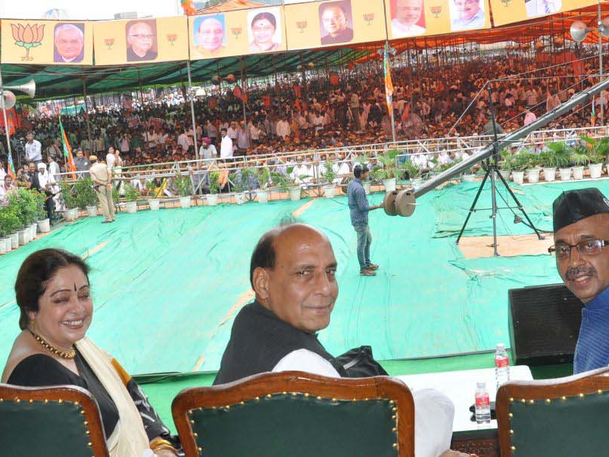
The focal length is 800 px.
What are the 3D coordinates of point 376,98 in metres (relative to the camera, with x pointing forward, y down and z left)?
(19.72, -3.18, -1.73)

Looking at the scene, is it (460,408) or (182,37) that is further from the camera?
(182,37)

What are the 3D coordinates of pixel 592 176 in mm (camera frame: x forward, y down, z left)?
(12739, -810, -4456)

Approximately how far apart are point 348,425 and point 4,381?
2.99 ft

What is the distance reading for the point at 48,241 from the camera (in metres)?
10.9

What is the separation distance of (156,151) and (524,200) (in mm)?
10436

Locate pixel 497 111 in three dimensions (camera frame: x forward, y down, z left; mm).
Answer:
(19001, -2716, -4473)

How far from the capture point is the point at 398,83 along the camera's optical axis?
69.0 ft

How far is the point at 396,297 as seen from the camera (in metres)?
6.65

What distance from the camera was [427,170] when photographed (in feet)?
43.2

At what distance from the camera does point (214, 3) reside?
2021 centimetres

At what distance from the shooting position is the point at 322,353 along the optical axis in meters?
1.60

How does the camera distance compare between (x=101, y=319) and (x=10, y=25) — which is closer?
(x=101, y=319)

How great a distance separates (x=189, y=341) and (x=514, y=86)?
50.2 feet

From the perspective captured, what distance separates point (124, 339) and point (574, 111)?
45.2 ft

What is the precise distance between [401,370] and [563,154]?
8.71 m

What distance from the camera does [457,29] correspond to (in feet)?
45.9

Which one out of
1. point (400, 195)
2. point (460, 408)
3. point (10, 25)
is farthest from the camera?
point (10, 25)

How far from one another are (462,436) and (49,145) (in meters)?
19.2

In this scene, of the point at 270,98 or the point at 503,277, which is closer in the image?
the point at 503,277

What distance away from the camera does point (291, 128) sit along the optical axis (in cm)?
1870

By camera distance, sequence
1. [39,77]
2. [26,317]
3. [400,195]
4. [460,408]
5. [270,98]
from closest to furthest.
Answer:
[26,317] < [460,408] < [400,195] < [39,77] < [270,98]

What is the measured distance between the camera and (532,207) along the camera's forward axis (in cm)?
1028
